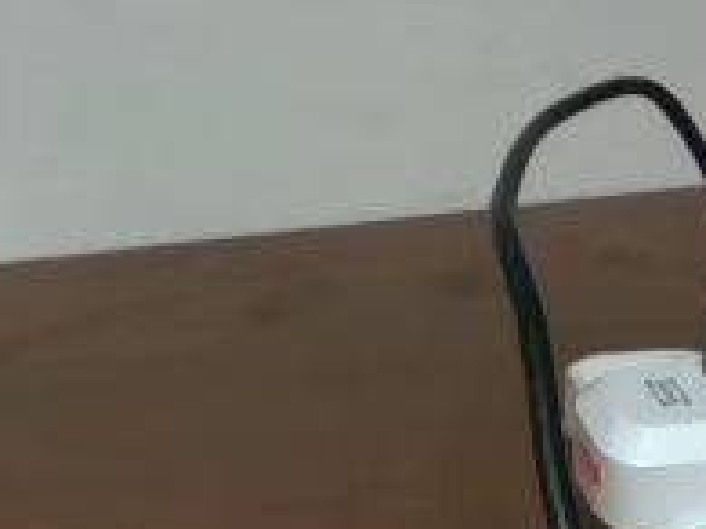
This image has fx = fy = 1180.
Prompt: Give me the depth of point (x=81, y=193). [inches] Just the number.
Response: 23.8

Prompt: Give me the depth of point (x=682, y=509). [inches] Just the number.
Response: 13.1

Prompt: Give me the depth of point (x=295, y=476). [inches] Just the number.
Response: 16.6

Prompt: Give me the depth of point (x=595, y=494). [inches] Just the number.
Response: 13.6

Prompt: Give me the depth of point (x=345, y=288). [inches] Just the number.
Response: 22.1

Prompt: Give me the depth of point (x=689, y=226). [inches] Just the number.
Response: 23.5

